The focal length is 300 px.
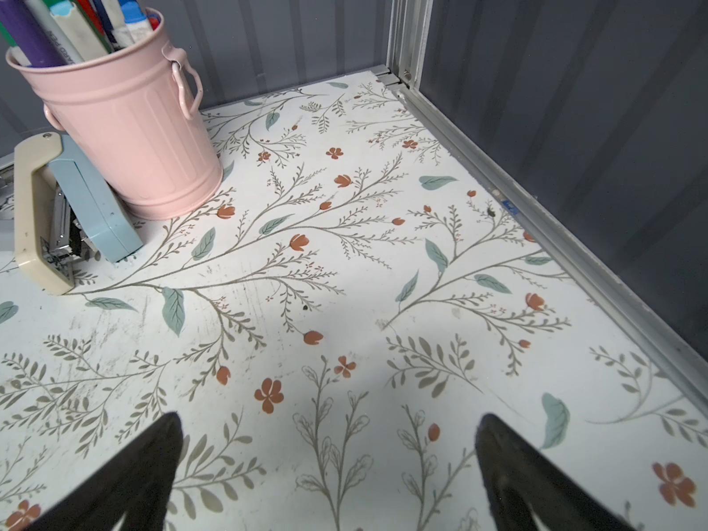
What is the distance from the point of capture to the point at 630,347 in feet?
0.634

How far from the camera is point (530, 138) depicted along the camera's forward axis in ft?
0.966

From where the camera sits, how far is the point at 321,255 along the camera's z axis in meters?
0.223

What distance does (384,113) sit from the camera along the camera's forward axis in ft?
1.109

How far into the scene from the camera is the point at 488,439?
0.309ft

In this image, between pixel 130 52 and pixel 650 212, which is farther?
pixel 650 212

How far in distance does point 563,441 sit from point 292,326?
15.7 centimetres

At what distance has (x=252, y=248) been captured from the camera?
0.739 feet

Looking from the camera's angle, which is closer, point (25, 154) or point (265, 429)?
point (265, 429)

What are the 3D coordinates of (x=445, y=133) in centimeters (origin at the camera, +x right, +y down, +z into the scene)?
(9.4, -12.9, 31.8)

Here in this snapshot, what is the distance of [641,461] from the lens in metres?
0.160

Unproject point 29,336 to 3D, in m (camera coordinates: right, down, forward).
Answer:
(-0.216, 0.044, 0.181)

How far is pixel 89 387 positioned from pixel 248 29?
0.355 meters

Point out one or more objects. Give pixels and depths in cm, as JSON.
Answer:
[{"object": "pink pail", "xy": [136, 138], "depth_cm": 19.3}]

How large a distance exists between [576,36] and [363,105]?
0.194 meters

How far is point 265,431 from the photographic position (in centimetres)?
15.8

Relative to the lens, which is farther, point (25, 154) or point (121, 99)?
point (25, 154)

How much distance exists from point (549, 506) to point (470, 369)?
114 mm
